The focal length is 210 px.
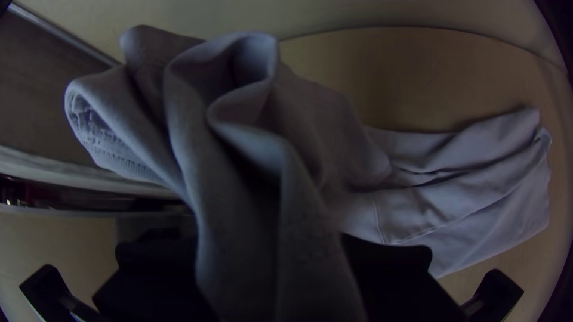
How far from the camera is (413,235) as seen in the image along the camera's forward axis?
15.7cm

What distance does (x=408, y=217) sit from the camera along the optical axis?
15.9 centimetres

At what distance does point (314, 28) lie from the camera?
291 mm

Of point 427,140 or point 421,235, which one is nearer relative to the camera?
point 421,235

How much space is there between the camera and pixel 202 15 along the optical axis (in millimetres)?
241

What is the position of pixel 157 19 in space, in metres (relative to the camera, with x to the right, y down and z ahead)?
(-0.179, -0.224, 0.223)

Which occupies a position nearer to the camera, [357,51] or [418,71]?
[418,71]

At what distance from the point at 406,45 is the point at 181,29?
36.4 centimetres

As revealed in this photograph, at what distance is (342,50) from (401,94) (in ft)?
0.371

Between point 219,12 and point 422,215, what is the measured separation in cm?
36.9

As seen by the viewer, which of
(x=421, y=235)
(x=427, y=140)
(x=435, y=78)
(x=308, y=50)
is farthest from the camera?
(x=308, y=50)

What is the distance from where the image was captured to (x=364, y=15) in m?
0.248

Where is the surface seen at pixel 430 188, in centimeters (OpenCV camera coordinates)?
(15.8, 2.5, 16.3)

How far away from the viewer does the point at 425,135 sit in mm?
193

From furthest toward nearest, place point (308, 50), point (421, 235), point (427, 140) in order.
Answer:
point (308, 50) → point (427, 140) → point (421, 235)

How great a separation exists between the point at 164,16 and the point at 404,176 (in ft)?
1.258

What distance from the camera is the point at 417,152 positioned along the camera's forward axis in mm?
178

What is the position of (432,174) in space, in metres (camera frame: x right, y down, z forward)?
(0.164, 0.011, 0.167)

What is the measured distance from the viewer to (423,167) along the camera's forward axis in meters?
0.168

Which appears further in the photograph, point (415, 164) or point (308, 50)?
point (308, 50)

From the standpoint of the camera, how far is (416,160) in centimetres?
17.6

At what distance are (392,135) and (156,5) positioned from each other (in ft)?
1.189

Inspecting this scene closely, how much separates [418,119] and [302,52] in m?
0.200
